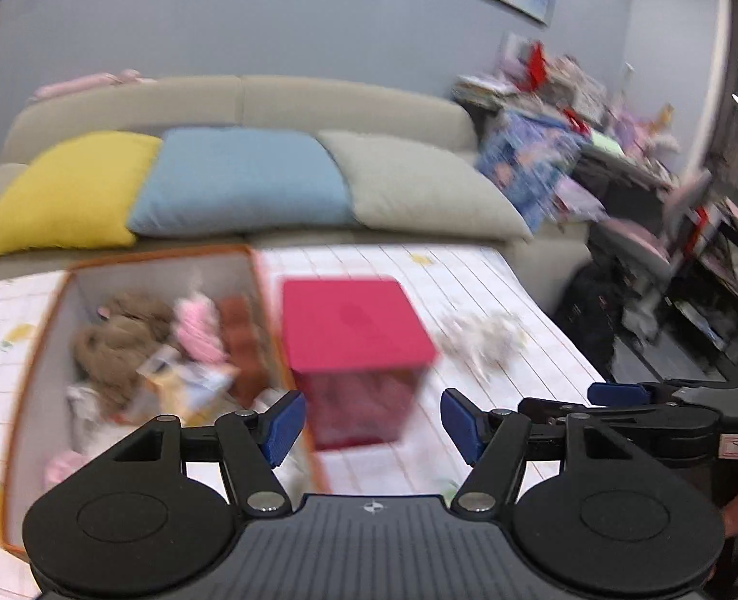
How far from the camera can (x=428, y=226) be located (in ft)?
2.34

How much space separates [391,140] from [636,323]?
4.381ft

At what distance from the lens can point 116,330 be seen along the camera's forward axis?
268 mm

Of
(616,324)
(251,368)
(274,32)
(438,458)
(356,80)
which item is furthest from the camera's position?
(356,80)

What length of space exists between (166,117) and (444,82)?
1219 millimetres

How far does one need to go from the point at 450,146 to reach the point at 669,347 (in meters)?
1.50

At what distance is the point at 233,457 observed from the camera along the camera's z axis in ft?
0.24

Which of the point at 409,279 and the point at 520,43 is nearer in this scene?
the point at 409,279

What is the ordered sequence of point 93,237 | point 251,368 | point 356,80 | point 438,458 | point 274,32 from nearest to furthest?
1. point 251,368
2. point 438,458
3. point 93,237
4. point 274,32
5. point 356,80

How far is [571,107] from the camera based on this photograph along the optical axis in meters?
1.43

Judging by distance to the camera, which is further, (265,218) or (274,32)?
(274,32)

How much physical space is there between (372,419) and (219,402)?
138mm

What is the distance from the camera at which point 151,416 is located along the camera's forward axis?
267mm

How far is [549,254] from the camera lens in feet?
3.09

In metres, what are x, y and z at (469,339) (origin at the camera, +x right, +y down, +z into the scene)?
(0.130, 0.050, 0.447)

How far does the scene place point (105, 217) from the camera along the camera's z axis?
48.6cm

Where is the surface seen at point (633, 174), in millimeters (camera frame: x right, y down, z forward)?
(1230, -600, 1264)

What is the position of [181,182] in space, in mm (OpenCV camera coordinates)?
(-338, -214, 560)

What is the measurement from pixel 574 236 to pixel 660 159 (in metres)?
1.36

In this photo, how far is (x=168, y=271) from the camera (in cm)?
33.7

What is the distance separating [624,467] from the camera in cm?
5.7

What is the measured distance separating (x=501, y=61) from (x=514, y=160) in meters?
0.98

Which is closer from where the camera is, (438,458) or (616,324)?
(438,458)
